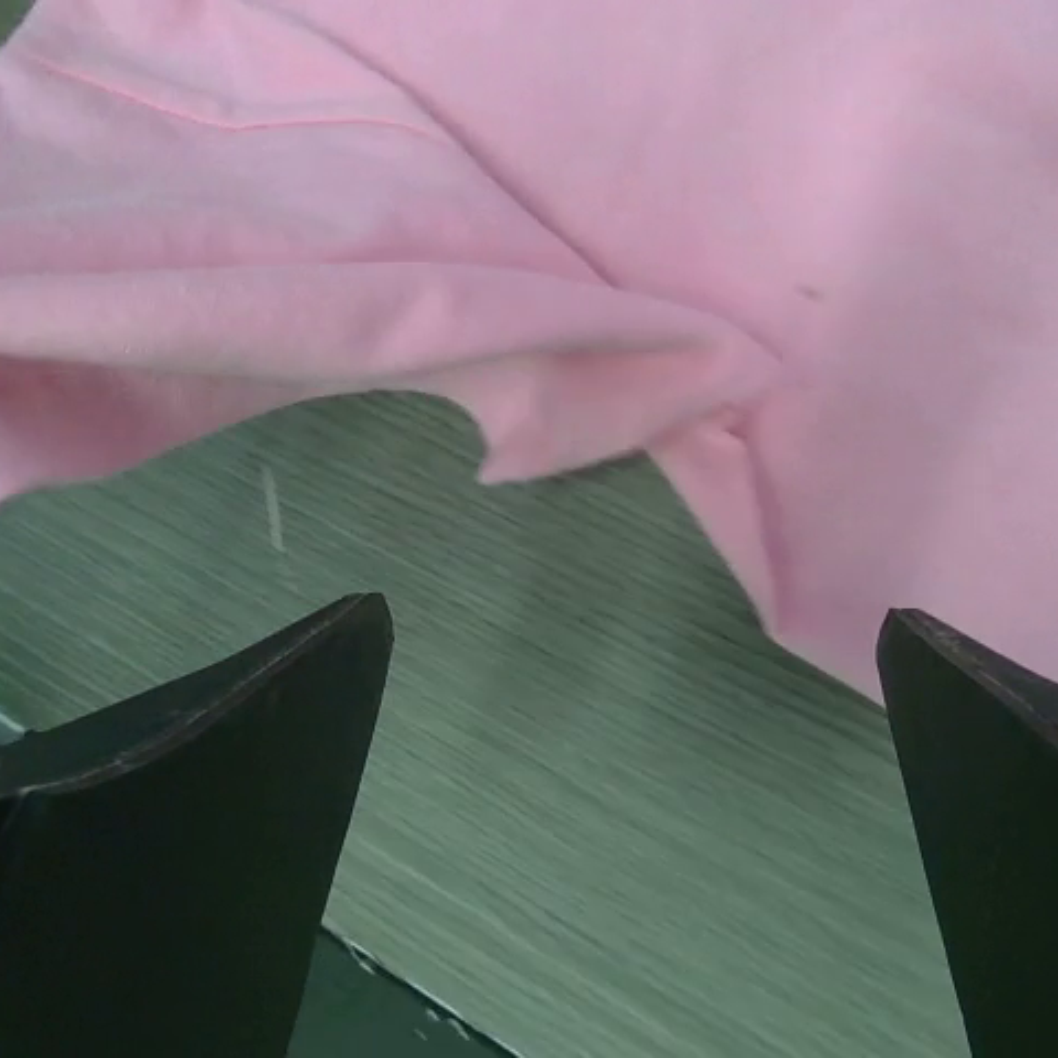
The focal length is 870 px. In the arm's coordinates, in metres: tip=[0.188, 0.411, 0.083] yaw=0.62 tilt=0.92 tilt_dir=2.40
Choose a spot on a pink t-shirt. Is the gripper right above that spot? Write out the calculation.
Pink t-shirt: pixel (957, 296)
Spot straight below the gripper: (703, 606)
Offset right in the image: about 0.058 m
Offset up in the image: about 0.071 m
Image right, in the arm's axes = (cos(yaw), sin(yaw)) = (cos(0.62), sin(0.62)) = (0.814, 0.581)
Image up, in the arm's axes = (-sin(yaw), cos(yaw)) = (-0.581, 0.814)
Move = offset right * image right + offset up * image up = 0.058 * (0.814, 0.581) + 0.071 * (-0.581, 0.814) = (0.006, 0.091) m
Target = tip + move = (0.188, 0.411) + (0.006, 0.091) = (0.194, 0.502) m
Length of the move = sqrt(0.006^2 + 0.091^2) = 0.091 m
Lined up (within 0.02 m)? 0.091 >= 0.02, so no
